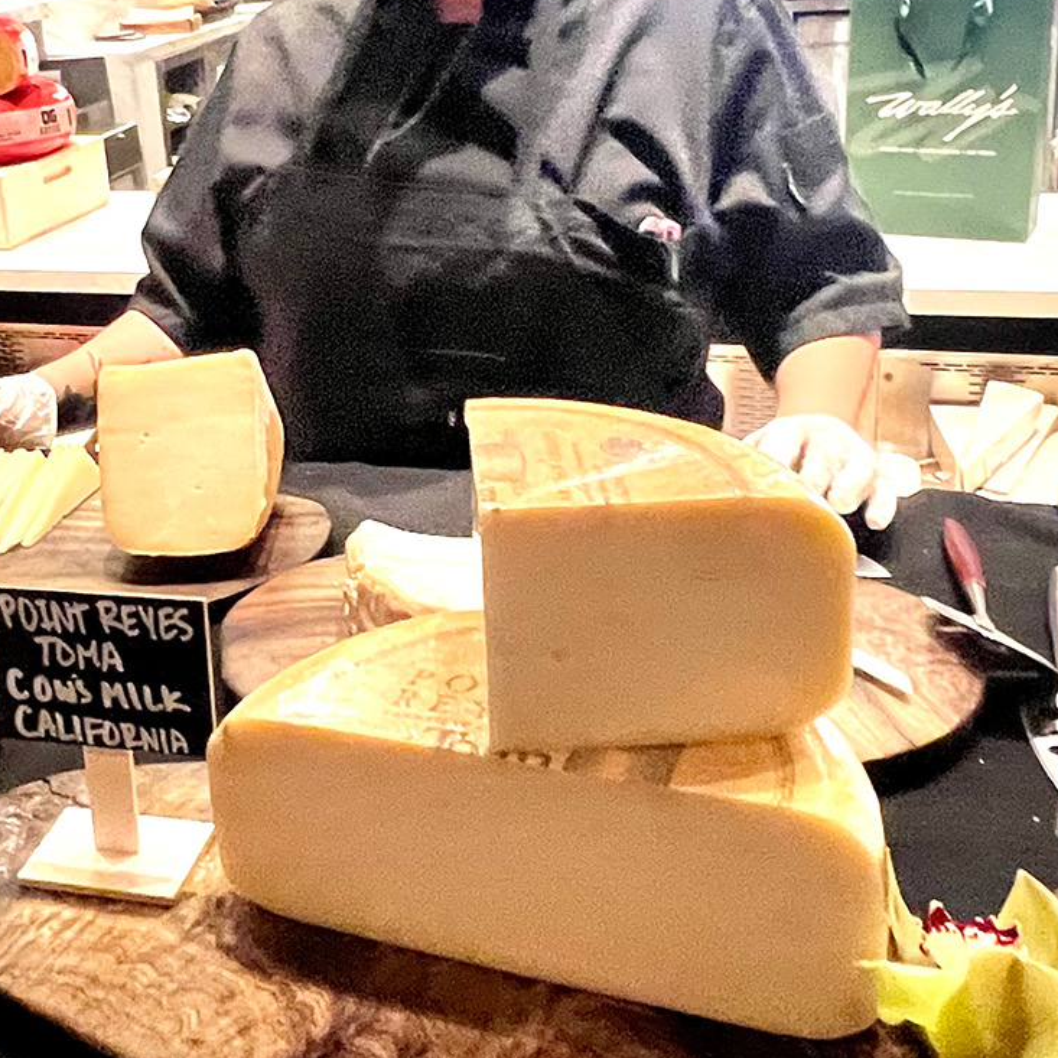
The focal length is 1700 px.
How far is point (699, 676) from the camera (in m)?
0.62
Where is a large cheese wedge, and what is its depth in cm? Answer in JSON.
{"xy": [552, 842], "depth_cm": 63.0}
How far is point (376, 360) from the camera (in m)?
1.18
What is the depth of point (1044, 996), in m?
0.55
